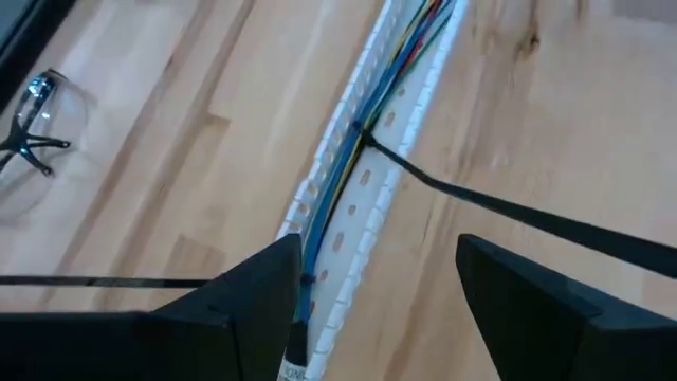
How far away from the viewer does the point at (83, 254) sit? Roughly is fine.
Around 279 mm.
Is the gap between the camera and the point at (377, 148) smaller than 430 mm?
Yes.
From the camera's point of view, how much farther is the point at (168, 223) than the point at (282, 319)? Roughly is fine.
Around 188 mm.
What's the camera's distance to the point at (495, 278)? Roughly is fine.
Around 85 mm.
